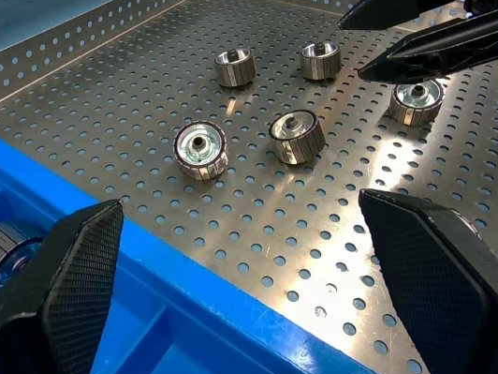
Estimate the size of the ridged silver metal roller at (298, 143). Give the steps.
Actual span ≈ 4.0 cm
Edge pixels: (289, 113), (305, 162)
Span in the image = √((305 − 289)² + (162 − 113)²) = 52 px
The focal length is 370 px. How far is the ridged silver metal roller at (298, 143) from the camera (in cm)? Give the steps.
Distance = focal length × actual span ÷ span in the image = 370 × 4.0 ÷ 52 = 28.5 cm
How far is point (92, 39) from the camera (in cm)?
41.3
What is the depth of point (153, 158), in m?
0.281
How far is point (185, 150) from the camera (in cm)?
26.2
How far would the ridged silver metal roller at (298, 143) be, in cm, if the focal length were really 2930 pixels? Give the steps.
Distance = focal length × actual span ÷ span in the image = 2930 × 4.0 ÷ 52 = 225.4 cm
